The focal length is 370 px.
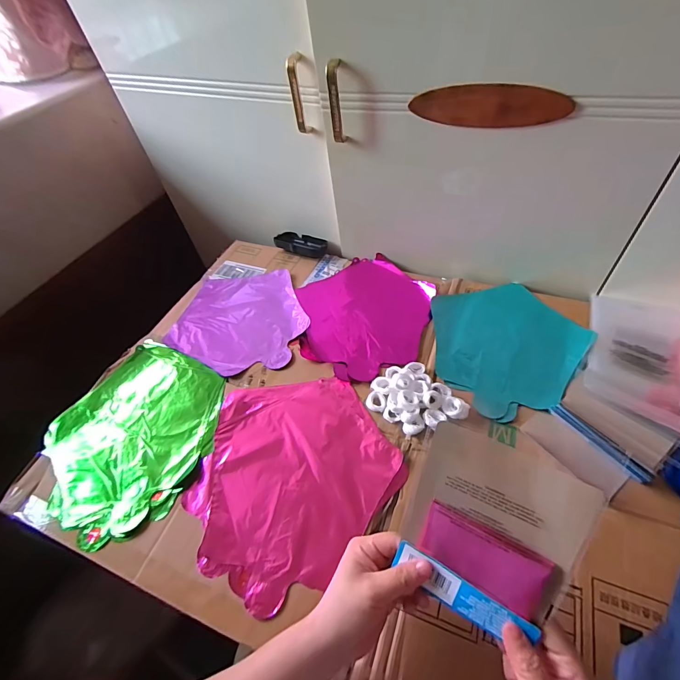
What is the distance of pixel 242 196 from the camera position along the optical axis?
3.517 ft

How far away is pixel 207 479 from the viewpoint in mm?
475

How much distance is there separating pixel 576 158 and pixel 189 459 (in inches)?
28.62

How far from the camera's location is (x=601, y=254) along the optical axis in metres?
0.583

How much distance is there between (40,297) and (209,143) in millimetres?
546

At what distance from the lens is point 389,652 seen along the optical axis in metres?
0.360

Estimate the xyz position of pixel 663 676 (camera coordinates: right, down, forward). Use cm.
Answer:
(28.7, 29.8, 32.4)

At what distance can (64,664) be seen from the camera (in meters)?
0.958

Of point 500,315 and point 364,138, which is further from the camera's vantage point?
point 500,315

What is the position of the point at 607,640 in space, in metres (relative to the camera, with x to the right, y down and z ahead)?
(0.251, 0.282, 0.343)

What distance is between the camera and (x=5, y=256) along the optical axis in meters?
0.801

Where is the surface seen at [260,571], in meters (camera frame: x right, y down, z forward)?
(-0.085, 0.249, 0.406)

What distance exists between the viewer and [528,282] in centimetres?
65.0

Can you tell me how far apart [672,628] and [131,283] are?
1114 mm

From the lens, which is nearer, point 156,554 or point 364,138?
point 156,554

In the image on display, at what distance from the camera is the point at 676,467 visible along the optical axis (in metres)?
0.414

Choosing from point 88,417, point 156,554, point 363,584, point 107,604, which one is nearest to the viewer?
point 363,584

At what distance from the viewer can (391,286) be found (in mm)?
674

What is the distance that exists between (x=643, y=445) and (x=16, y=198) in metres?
1.171

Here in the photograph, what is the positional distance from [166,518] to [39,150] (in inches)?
32.15

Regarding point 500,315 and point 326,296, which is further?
point 326,296

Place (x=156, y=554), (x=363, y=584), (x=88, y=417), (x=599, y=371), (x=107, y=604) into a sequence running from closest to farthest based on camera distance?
(x=363, y=584) < (x=156, y=554) < (x=599, y=371) < (x=88, y=417) < (x=107, y=604)

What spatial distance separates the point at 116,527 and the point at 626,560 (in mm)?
566
